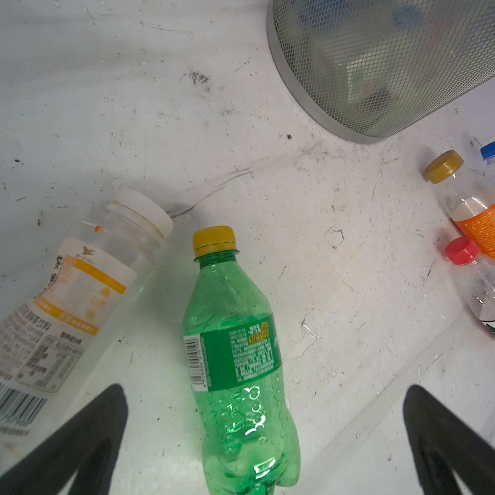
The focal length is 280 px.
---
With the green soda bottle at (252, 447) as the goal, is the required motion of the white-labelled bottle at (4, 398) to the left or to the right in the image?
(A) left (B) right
(B)
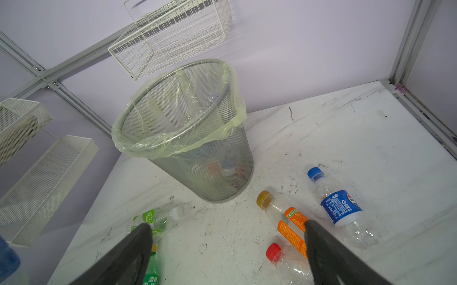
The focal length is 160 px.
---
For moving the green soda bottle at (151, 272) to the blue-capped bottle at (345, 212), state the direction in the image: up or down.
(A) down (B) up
(B)
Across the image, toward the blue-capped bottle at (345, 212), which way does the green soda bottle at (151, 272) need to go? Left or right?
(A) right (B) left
(A)
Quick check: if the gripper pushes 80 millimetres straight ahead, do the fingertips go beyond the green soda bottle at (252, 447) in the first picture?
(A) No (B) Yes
(B)
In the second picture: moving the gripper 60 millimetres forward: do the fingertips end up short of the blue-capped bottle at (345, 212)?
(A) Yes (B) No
(A)
